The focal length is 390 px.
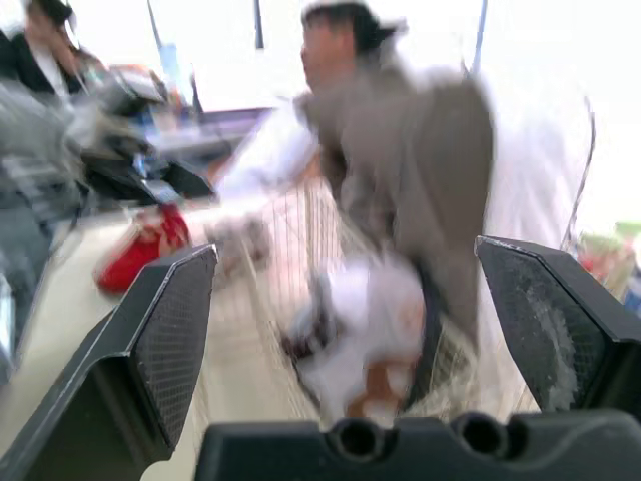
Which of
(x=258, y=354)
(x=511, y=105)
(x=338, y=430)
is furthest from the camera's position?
(x=258, y=354)

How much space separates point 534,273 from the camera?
0.078 m

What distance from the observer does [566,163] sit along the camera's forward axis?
0.555ft

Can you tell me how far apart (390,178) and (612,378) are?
139 millimetres

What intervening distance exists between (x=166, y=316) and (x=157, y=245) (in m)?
0.546

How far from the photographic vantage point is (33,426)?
0.168ft

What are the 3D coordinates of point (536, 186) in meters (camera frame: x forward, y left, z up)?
(0.169, -0.096, 0.023)

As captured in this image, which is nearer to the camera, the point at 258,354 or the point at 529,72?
the point at 529,72

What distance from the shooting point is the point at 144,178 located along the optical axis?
34.4 centimetres

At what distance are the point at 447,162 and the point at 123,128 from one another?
0.293 m

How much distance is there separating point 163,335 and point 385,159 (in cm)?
14.4

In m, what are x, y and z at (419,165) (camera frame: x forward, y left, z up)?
(0.180, -0.046, 0.034)

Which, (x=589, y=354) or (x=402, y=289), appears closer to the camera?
(x=589, y=354)

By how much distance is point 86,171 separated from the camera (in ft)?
1.121

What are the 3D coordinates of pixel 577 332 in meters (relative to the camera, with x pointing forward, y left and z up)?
(0.065, -0.044, -0.016)

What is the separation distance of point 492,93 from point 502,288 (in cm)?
10.5

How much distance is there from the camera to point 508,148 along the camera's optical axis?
6.37 inches

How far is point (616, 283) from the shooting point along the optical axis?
410 mm

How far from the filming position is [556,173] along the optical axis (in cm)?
16.9

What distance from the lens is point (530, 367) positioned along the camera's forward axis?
0.258ft

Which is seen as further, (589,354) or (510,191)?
(510,191)

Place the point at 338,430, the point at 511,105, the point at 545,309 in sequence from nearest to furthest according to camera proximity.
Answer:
the point at 338,430 < the point at 545,309 < the point at 511,105

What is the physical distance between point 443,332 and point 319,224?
0.227 meters
